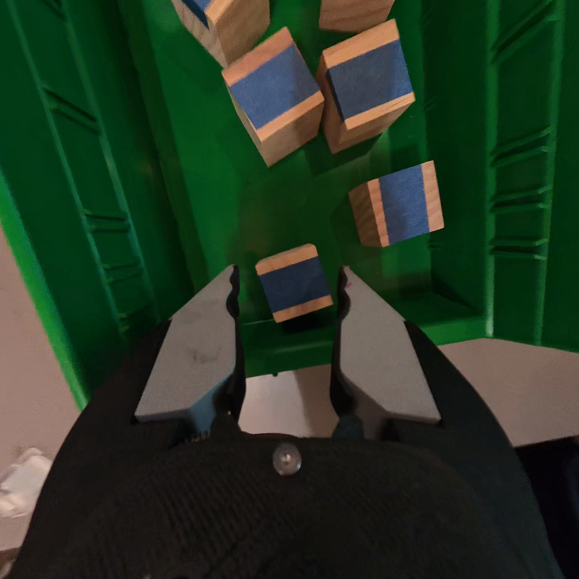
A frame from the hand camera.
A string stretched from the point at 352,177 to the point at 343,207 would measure 2.1 centimeters.
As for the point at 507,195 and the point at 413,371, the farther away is the point at 507,195.
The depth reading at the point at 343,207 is 17.6 centimeters.
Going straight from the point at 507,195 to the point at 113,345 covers 20.1 centimeters.
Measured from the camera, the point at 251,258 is 18.2 centimeters away.
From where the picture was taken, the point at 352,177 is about 17.2 centimeters away.
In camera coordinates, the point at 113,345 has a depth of 10.8 centimeters.
